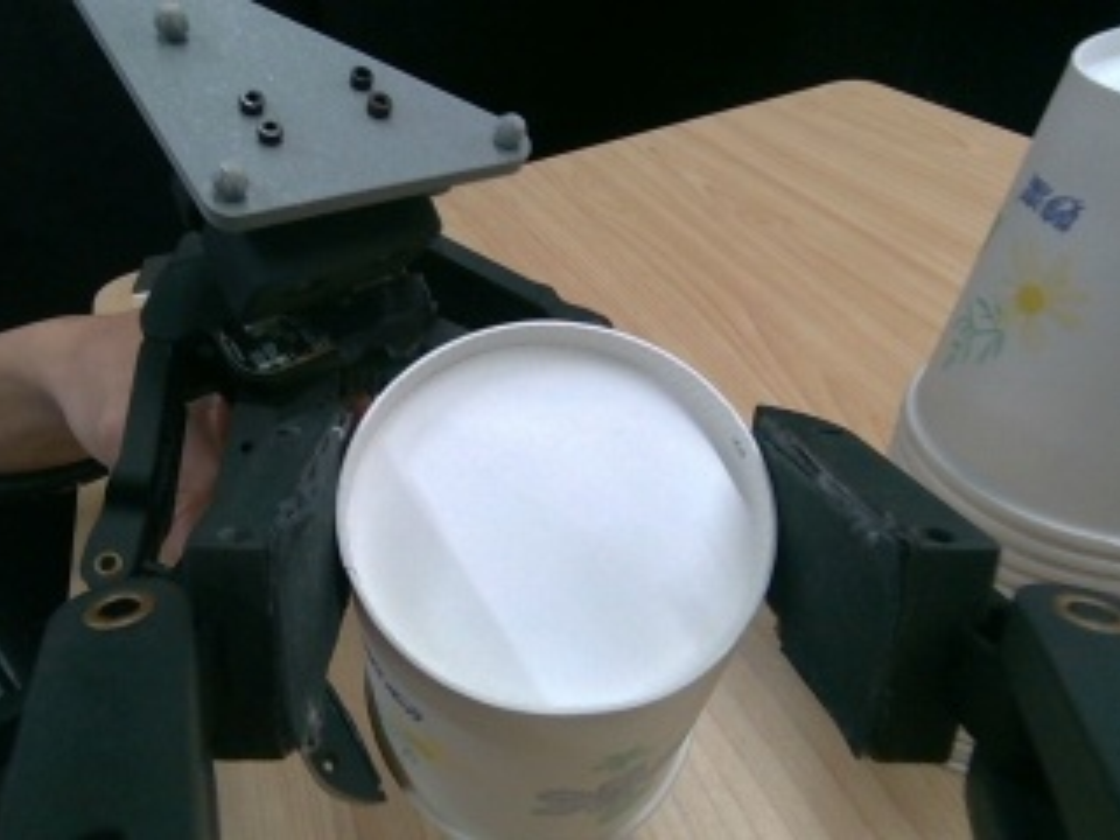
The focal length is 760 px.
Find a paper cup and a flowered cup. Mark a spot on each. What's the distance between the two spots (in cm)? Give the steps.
Paper cup: at (558, 519), depth ≈ 8.6 cm
Flowered cup: at (1062, 414), depth ≈ 14.4 cm
Offset in the image plane ≈ 10.3 cm
Depth offset = 14.4 - 8.6 = 5.8 cm
Distance = √(offset in the image plane² + depth offset²) = √(10.3² + 5.8²) = 11.8 cm
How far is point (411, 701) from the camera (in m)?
0.084
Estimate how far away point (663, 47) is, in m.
1.163
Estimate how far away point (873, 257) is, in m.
0.410
